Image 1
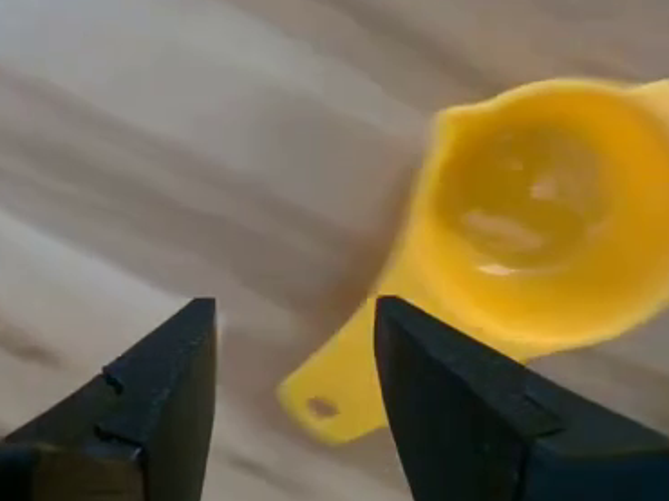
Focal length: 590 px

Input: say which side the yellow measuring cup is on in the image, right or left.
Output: Right
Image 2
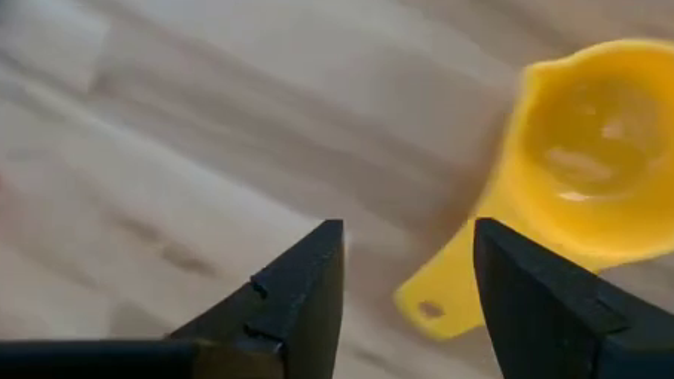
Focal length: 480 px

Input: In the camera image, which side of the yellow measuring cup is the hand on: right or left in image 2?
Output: Left
